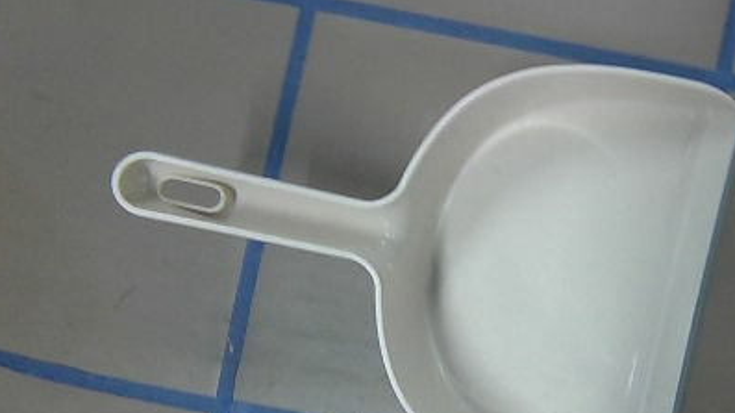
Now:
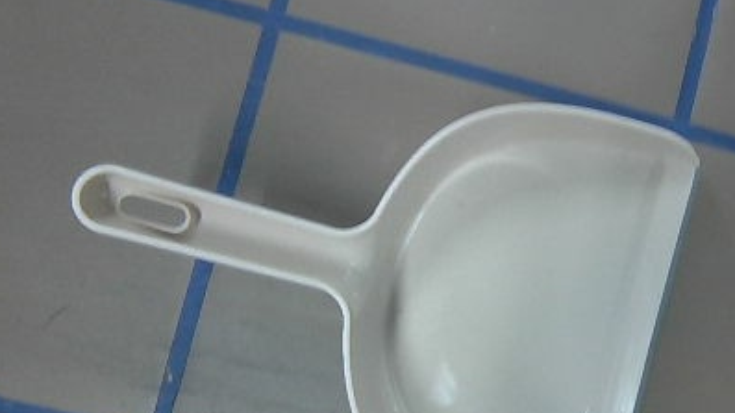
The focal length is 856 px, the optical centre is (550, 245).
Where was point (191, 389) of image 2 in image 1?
[251, 359]
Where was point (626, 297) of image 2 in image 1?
[668, 254]
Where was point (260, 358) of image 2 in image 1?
[312, 328]
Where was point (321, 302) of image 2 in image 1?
[367, 272]
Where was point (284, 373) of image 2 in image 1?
[335, 341]
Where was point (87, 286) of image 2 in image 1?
[154, 265]
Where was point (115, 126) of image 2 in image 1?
[170, 114]
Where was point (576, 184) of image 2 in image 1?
[613, 141]
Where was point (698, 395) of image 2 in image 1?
out of view
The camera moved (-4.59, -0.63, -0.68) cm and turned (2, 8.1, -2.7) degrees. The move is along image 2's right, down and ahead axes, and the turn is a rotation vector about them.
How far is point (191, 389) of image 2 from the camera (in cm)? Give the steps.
Match in image 1: (251, 359)
Lens distortion: small
Without the rotation = (251, 359) rotated by (-2, -8.1, 2.7) degrees = (99, 380)
Shift in x = 99 - 191 = -92 px
Pixels from centre = 99 - 550 = -451 px
Depth = (focal length * move right - pixels from centre * move ahead) / shift = (856 * (-4.59) - (-451) * (-0.68)) / (-92) = (-3929.04 - 306.68) / (-92) = -4235.72 / (-92) = 46.0 cm
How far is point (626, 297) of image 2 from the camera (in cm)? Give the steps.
Match in image 1: (668, 254)
Lens distortion: small
Without the rotation = (668, 254) rotated by (-2, -8.1, 2.7) degrees = (545, 286)
Shift in x = 545 - 626 = -81 px
Pixels from centre = 545 - 550 = -5 px
Depth = (focal length * move right - pixels from centre * move ahead) / shift = (856 * (-4.59) - (-5) * (-0.68)) / (-81) = (-3929.04 - 3.4) / (-81) = -3932.44 / (-81) = 48.5 cm
